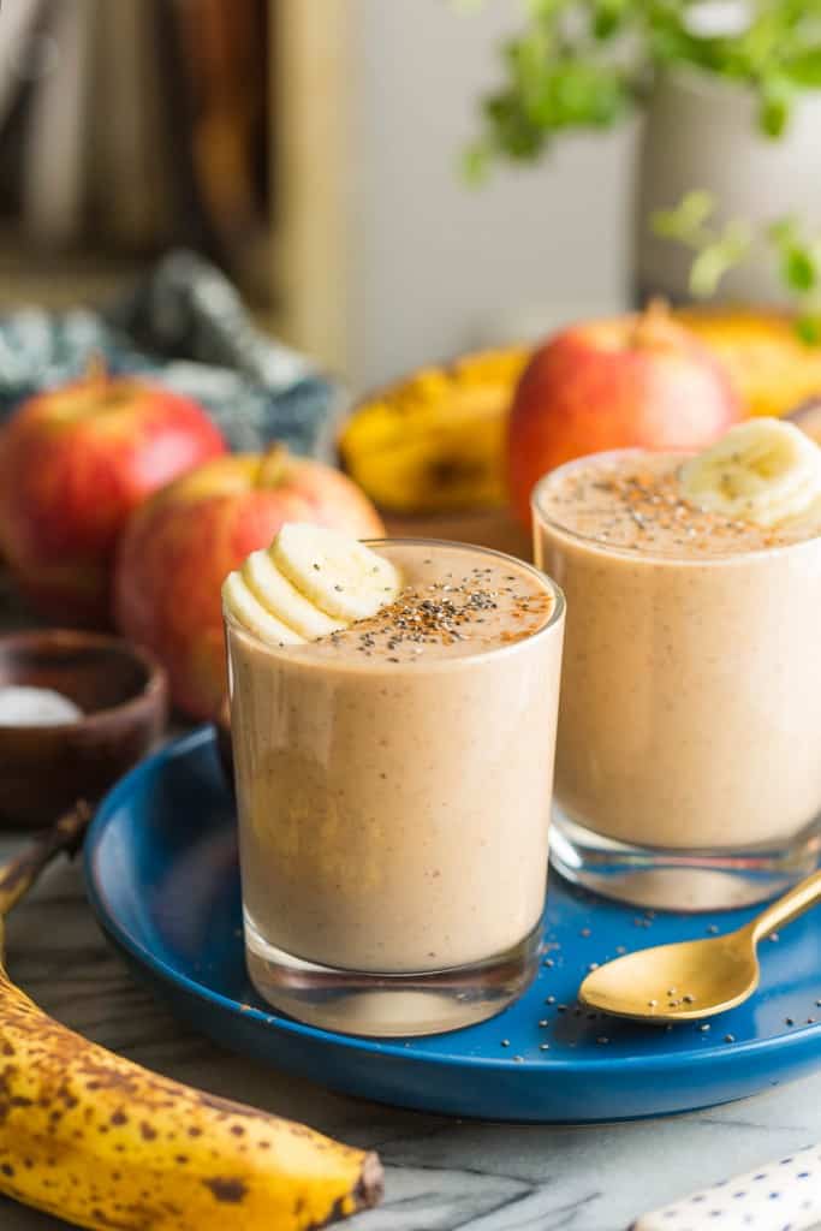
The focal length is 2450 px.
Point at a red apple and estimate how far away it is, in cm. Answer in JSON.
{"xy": [208, 553], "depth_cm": 74.4}
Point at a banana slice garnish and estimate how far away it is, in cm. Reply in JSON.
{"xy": [309, 584], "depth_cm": 55.2}
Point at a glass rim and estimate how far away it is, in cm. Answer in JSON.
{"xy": [428, 662], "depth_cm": 52.6}
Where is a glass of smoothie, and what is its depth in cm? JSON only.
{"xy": [394, 778], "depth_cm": 53.6}
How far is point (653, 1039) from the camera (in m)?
0.557
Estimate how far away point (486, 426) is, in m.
0.909
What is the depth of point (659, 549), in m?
0.590
